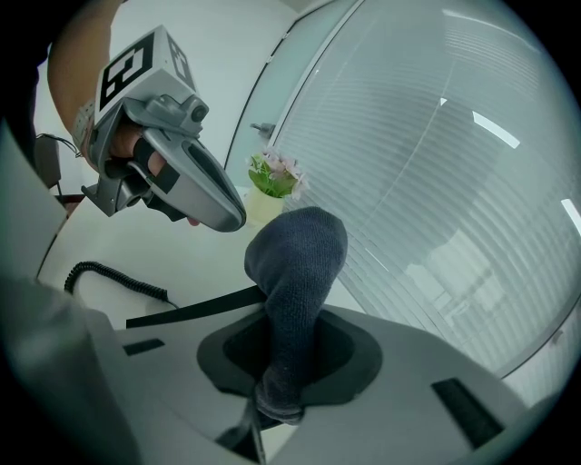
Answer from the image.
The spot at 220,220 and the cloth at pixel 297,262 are 7 cm apart.
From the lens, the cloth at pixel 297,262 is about 8 cm away.
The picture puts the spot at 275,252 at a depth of 10 cm.
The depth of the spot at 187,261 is 20 cm.
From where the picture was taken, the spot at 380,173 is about 28 cm away.
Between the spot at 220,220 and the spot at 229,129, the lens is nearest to the spot at 220,220.
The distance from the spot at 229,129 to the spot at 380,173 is 150 cm.
